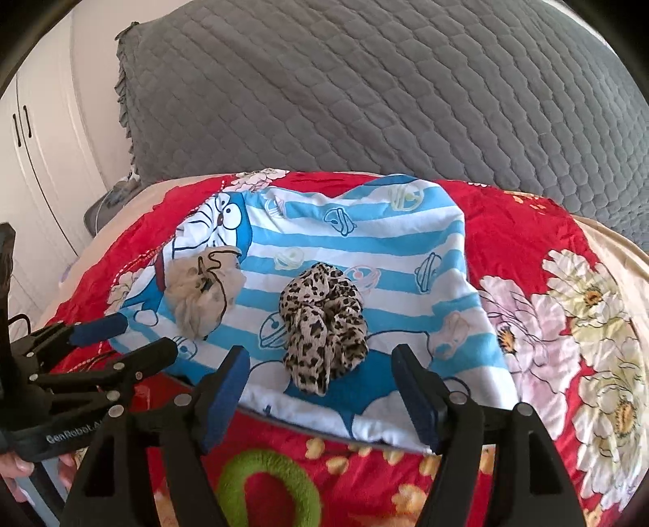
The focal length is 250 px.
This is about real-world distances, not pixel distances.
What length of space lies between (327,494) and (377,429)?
6.2 cm

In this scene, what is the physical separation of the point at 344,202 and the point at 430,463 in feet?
0.82

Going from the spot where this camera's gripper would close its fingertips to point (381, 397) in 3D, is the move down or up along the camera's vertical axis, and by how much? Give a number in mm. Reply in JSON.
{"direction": "down", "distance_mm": 40}

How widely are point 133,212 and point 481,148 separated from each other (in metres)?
0.76

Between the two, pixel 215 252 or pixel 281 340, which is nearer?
pixel 281 340

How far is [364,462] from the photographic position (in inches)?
5.07

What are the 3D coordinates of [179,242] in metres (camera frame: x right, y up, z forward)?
(-0.158, 0.046, 0.240)

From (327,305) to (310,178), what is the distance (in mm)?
279

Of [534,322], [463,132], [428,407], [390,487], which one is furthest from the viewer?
[463,132]

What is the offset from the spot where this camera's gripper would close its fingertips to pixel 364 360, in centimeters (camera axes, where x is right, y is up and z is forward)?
(2.9, -2.0, 4.5)

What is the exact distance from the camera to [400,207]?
23.0 centimetres

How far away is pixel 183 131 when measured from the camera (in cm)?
46.3

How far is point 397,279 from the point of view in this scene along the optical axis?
0.731 ft

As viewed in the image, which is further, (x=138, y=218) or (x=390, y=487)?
(x=138, y=218)

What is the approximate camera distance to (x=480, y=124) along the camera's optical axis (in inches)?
12.68

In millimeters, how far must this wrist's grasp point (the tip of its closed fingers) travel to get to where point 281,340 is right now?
77

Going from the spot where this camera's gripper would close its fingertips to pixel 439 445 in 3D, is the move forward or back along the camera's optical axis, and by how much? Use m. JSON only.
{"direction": "back", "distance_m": 0.068}

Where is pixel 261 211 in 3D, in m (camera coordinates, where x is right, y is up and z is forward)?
(-0.076, 0.089, 0.293)

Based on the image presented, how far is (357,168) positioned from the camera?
45.0cm

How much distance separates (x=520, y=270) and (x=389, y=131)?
336 mm

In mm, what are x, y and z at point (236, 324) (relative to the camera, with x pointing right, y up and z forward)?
(-78, -37, 214)

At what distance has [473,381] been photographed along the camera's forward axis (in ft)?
0.34

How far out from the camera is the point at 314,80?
35.4 centimetres

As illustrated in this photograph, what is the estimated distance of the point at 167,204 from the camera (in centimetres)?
39.9

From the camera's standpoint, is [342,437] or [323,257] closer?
[342,437]

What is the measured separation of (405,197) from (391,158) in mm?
248

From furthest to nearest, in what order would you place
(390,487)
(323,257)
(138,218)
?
(138,218), (323,257), (390,487)
